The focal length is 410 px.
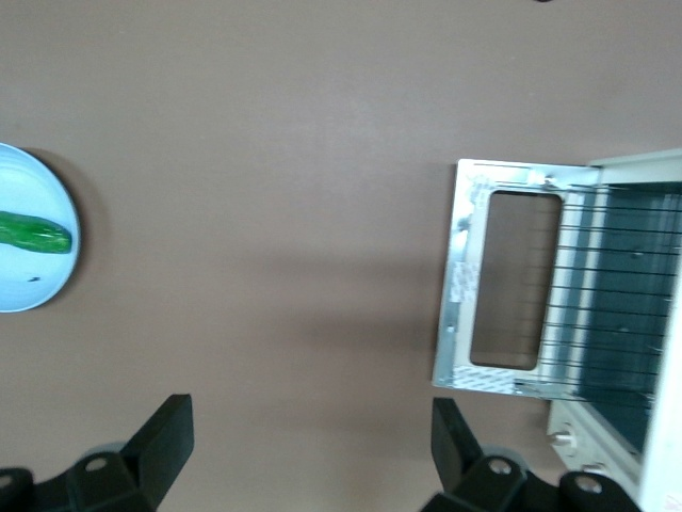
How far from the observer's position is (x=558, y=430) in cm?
51.6

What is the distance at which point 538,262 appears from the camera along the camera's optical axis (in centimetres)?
53.8

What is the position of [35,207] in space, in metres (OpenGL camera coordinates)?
(-0.428, 0.068, -0.561)

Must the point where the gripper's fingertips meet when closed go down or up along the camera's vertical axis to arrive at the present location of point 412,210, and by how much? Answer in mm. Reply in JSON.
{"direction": "up", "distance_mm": 114}

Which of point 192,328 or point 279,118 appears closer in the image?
point 279,118

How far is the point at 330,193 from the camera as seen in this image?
539 millimetres

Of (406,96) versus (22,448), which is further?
(22,448)

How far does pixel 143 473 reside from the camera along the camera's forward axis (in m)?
0.106

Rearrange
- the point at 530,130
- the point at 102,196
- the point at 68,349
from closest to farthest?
the point at 530,130 < the point at 102,196 < the point at 68,349

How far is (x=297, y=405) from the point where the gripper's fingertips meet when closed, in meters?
0.464

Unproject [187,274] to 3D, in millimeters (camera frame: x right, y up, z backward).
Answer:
(-220, -25, -566)

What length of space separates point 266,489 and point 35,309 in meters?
0.428

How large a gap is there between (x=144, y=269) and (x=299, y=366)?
25.6 cm

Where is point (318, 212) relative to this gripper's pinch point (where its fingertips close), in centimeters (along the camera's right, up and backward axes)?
(-2.7, 11.1, -38.9)

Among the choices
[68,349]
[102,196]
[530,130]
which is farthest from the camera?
[68,349]

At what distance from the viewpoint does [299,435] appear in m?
0.593

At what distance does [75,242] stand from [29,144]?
0.146 m

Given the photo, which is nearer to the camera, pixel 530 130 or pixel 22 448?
pixel 530 130

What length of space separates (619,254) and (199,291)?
0.540 m

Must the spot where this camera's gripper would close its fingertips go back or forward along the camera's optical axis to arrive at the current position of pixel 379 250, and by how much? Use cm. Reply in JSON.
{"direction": "forward", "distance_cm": 39.2}

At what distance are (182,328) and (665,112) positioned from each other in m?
0.686

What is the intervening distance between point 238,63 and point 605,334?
1.885ft

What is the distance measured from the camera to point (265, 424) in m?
0.594

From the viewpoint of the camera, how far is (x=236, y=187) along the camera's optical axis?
54.4 centimetres

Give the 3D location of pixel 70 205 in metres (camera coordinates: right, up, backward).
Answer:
(-0.368, 0.069, -0.545)

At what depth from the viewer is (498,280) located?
0.546 metres

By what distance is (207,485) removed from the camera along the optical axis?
0.615 metres
